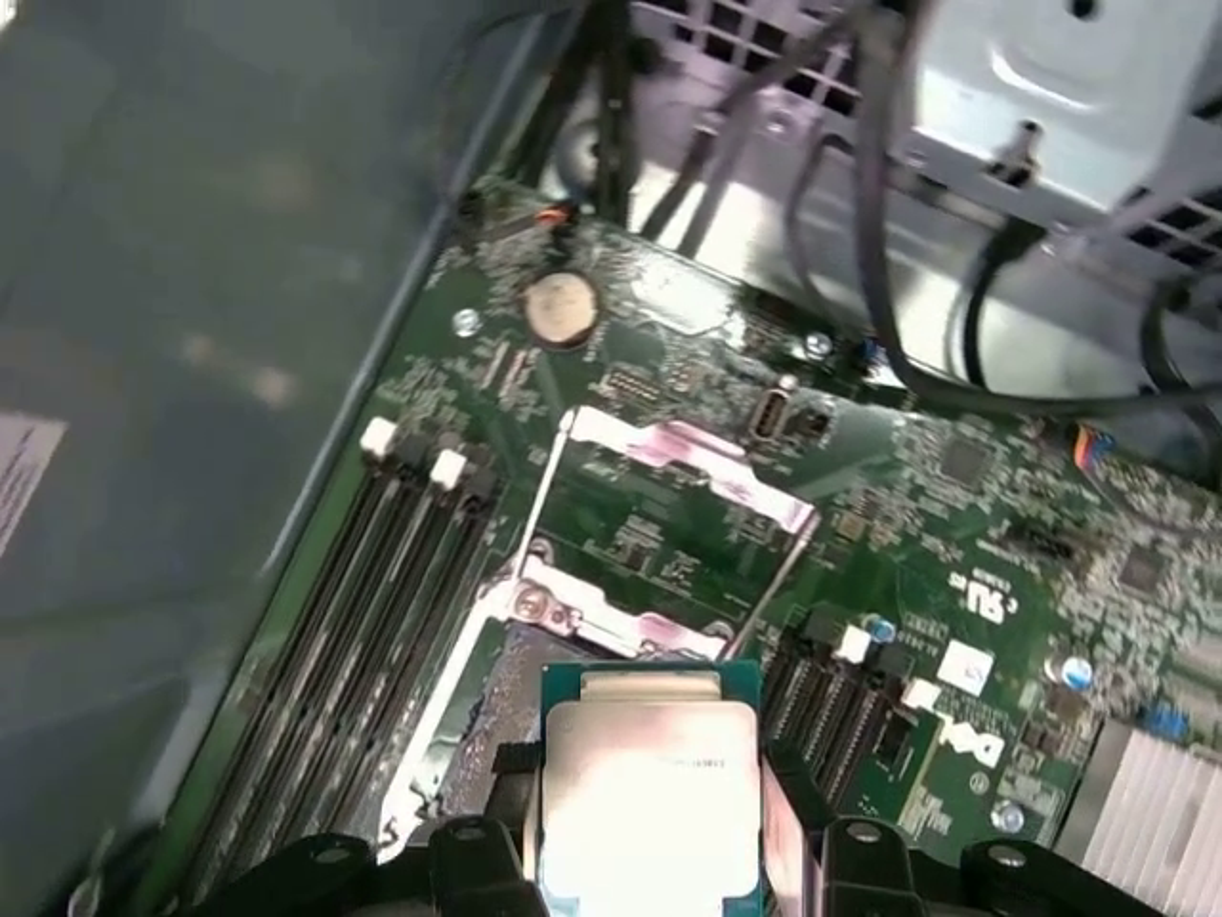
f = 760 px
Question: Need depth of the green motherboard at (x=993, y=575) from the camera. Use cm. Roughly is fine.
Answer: approx. 21 centimetres

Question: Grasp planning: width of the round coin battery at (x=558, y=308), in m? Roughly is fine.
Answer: approx. 0.02 metres

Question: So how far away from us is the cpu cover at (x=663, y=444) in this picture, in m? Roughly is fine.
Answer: approx. 0.21 metres

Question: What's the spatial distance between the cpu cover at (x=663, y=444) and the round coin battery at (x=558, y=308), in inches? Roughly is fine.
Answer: approx. 2 inches

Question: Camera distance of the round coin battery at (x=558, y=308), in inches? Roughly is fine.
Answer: approx. 8 inches

